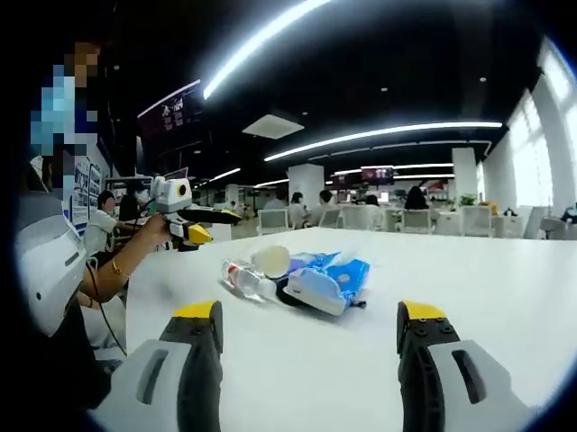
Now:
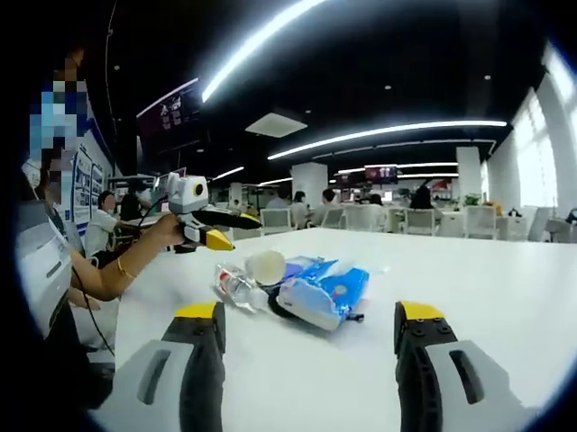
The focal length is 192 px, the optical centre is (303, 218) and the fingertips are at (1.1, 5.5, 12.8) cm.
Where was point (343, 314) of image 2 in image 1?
[348, 299]
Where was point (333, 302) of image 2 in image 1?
[339, 288]
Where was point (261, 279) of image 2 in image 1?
[268, 272]
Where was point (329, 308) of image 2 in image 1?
[335, 293]
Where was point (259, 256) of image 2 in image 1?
[265, 251]
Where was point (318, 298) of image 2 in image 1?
[326, 284]
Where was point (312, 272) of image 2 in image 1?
[317, 262]
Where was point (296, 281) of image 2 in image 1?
[303, 270]
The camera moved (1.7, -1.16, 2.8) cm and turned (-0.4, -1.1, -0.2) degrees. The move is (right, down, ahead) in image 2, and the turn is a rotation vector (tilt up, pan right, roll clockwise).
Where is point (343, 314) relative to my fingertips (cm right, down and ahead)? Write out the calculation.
Match in image 1: (348, 299)
Lens distortion: too large to triangulate
Estimated depth ≈ 23.3 cm
Right of the camera ≈ 5.5 cm
Down from the camera ≈ 13.1 cm
From the fingertips = (right, down, depth) − fingertips = (5.5, 13.1, 23.3) − (1.1, 5.5, 12.8) = (4.4, 7.6, 10.5) cm
Between the fingers? no
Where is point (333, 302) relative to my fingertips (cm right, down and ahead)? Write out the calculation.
Match in image 1: (339, 288)
Lens distortion: too large to triangulate
Estimated depth ≈ 23.2 cm
Right of the camera ≈ 3.9 cm
Down from the camera ≈ 11.1 cm
From the fingertips = (right, down, depth) − fingertips = (3.9, 11.1, 23.2) − (1.1, 5.5, 12.8) = (2.8, 5.6, 10.4) cm
Between the fingers? no
